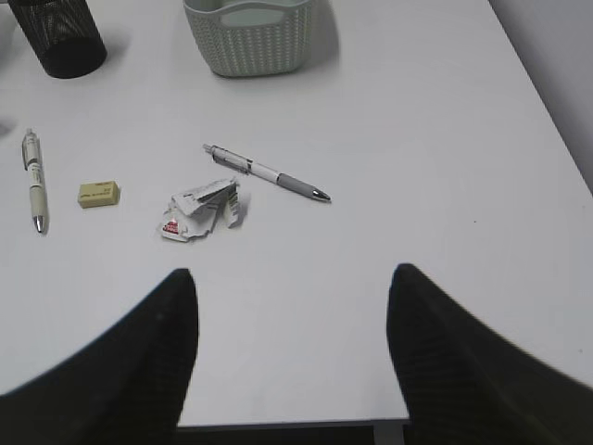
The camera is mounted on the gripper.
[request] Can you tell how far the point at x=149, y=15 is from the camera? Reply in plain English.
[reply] Around 631 mm.
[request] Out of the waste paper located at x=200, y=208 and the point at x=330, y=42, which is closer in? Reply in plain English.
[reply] The waste paper located at x=200, y=208 sits closer.
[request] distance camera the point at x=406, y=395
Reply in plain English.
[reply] The camera is 108 mm from the point at x=406, y=395.
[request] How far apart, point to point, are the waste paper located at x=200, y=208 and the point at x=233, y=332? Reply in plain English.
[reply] 112 mm
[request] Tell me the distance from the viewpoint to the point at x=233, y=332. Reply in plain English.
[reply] The camera is 350 mm from the point at x=233, y=332.
